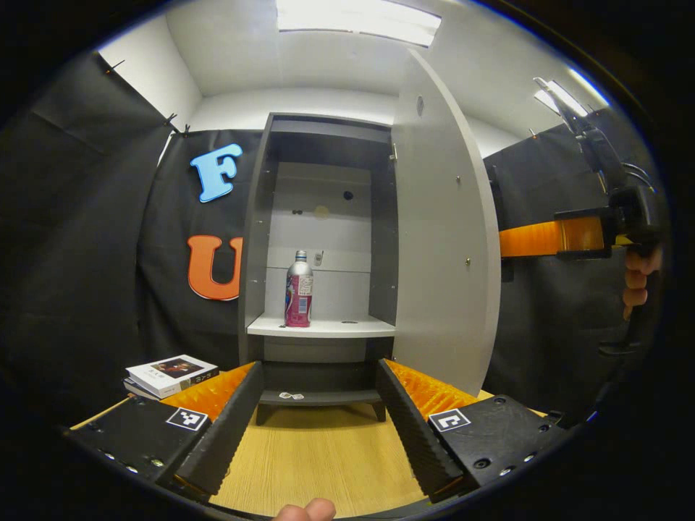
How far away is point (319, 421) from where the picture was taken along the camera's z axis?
1.619 feet

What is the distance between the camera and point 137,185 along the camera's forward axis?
0.641 meters

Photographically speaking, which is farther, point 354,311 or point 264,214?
point 354,311

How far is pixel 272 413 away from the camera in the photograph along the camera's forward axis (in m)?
0.503

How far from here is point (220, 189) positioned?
0.899 m

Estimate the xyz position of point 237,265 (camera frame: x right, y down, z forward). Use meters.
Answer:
(-0.433, 0.024, 0.844)

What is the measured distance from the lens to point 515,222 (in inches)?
35.56

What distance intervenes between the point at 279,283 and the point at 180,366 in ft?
1.510

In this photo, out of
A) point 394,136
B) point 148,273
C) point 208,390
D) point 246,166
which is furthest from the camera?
point 246,166

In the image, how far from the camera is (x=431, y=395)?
9.7 centimetres

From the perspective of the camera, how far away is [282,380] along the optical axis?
0.523 meters

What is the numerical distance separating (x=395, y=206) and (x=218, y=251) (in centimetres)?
71.0

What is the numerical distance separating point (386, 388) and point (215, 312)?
0.863 m

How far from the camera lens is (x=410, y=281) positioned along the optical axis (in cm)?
46.7

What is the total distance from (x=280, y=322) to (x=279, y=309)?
19.3cm

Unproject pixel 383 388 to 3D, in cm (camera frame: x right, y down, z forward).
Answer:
(2.6, 9.8, 13.3)

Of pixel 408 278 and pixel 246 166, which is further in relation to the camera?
pixel 246 166
